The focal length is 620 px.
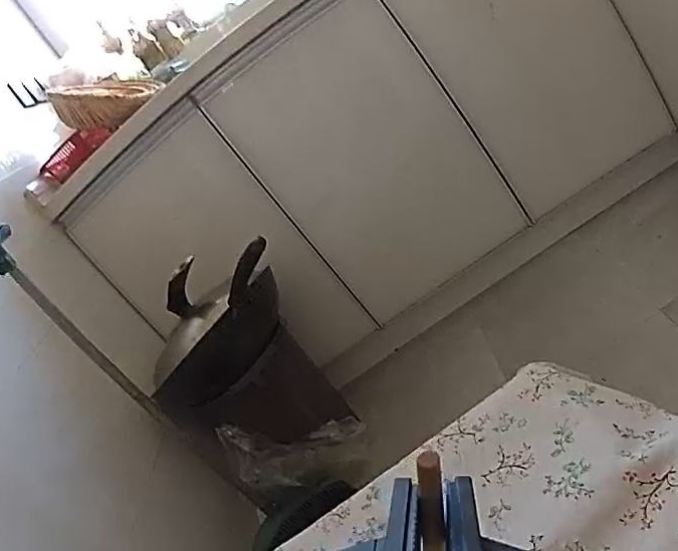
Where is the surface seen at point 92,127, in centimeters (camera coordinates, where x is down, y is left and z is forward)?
(-32.2, 53.2, 123.3)

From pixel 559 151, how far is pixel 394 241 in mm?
398

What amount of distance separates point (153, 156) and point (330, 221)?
39.0cm

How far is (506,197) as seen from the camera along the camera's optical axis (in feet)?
4.136

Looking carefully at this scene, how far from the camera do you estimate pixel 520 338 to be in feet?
3.768

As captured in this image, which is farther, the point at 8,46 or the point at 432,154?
the point at 8,46

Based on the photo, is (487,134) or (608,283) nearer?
(608,283)

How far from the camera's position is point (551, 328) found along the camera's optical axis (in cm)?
110.8

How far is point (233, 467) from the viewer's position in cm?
106.3

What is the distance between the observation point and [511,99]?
117.7 centimetres

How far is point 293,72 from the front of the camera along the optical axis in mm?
1151

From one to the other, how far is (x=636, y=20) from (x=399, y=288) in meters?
0.754

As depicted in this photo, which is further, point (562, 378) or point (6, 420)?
point (6, 420)

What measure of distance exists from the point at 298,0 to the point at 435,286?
0.666m

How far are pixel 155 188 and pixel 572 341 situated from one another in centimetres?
86.3

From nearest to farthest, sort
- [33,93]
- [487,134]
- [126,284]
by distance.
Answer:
1. [487,134]
2. [126,284]
3. [33,93]

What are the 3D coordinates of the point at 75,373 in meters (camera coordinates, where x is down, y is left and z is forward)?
(0.160, 0.472, 1.021)

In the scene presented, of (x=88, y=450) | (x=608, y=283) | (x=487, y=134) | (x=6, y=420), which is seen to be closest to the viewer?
(x=6, y=420)

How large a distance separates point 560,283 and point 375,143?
0.470m

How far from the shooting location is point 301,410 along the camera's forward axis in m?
1.154

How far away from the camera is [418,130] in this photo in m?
1.199

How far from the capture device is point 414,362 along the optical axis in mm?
1340

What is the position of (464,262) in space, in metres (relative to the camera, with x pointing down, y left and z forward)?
(-0.030, -0.269, 1.317)
